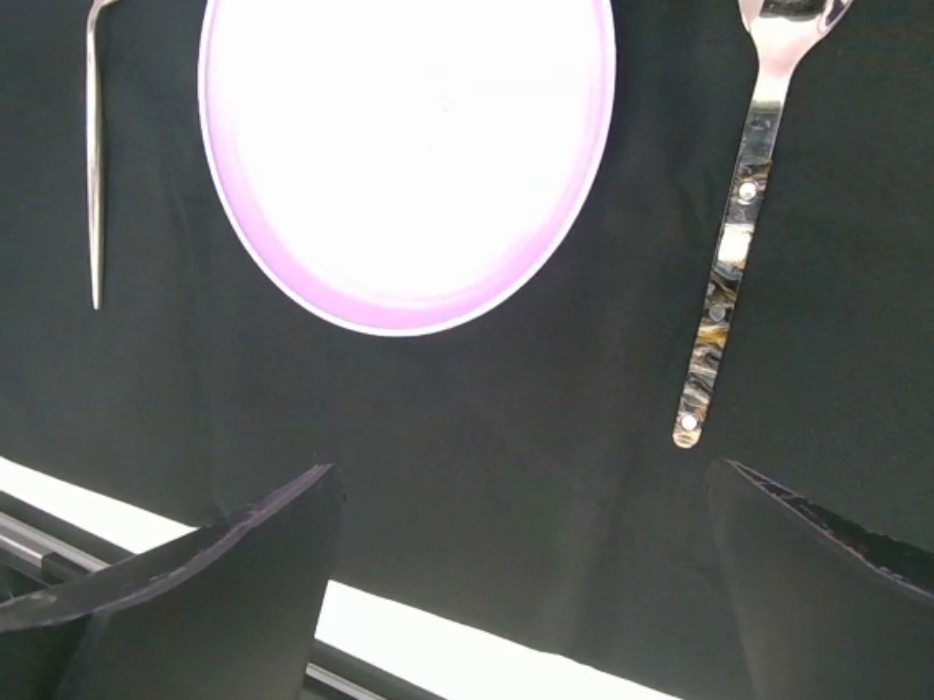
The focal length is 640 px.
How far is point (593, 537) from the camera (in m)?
0.307
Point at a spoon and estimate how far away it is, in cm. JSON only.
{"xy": [784, 28], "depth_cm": 23.7}
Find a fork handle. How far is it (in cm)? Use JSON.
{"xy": [770, 91], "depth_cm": 24.3}
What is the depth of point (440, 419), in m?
0.327
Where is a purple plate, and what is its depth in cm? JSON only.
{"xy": [404, 149], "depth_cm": 30.0}
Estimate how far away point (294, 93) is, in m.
0.309
